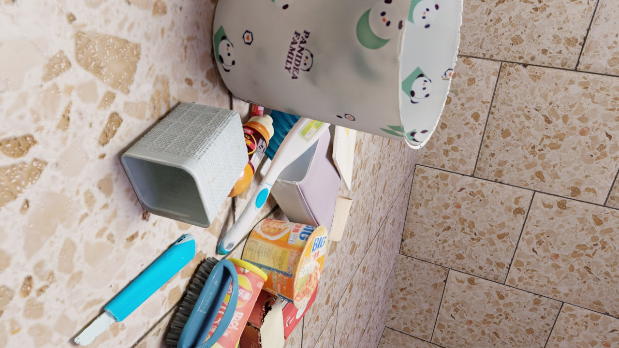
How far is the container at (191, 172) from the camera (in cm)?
49.6
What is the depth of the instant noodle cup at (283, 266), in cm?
79.8
